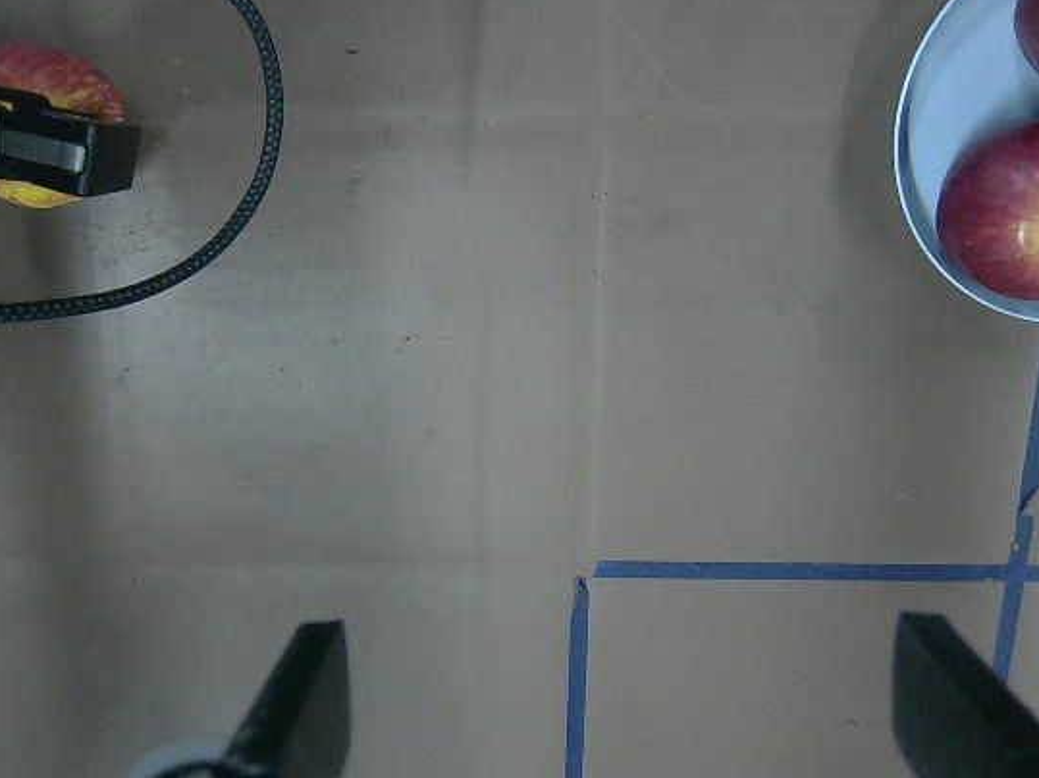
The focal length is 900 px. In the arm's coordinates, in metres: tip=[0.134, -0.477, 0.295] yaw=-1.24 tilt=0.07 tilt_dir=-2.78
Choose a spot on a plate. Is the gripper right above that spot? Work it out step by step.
Plate: at (972, 83)
Spot straight below the gripper: (575, 331)
Error right in the image ~ 0.188 m
Error up in the image ~ 0.115 m
Image right, in the arm's axes = (cos(yaw), sin(yaw)) = (cos(-1.24), sin(-1.24)) = (0.325, -0.946)
Image up, in the arm's axes = (-sin(yaw), cos(yaw)) = (0.946, 0.325)
Move = error right * image right + error up * image up = 0.188 * (0.325, -0.946) + 0.115 * (0.946, 0.325) = (0.170, -0.140) m
Target = tip + move = (0.134, -0.477) + (0.170, -0.140) = (0.304, -0.617) m
Length of the move = sqrt(0.170**2 + (-0.140)**2) = 0.220 m
Lined up (within 0.02 m)? 0.220 >= 0.02, so no
